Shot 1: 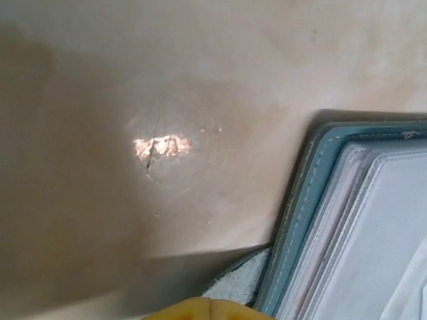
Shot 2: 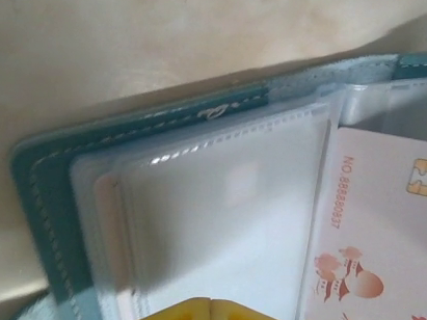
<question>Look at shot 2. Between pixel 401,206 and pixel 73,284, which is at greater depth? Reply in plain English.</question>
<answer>Of the two, pixel 401,206 and pixel 73,284, the farther is pixel 401,206.</answer>
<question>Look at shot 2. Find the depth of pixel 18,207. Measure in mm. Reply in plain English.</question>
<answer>From the lens, pixel 18,207 is about 82 mm away.</answer>
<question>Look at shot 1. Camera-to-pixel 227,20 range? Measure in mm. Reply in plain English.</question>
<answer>Pixel 227,20 appears at a camera distance of 80 mm.</answer>
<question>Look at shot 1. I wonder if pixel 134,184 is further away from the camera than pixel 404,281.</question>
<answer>Nope.</answer>
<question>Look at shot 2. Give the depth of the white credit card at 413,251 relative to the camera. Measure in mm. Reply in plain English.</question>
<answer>The image puts the white credit card at 413,251 at a depth of 117 mm.</answer>
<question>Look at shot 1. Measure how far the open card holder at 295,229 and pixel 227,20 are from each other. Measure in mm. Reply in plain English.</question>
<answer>As the crow flies, the open card holder at 295,229 to pixel 227,20 is 65 mm.</answer>
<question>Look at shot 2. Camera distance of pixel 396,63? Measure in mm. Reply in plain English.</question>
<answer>Pixel 396,63 appears at a camera distance of 109 mm.</answer>
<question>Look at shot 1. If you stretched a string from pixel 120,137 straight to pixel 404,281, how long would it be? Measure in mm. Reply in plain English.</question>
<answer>A string stretched from pixel 120,137 to pixel 404,281 would measure 149 mm.</answer>
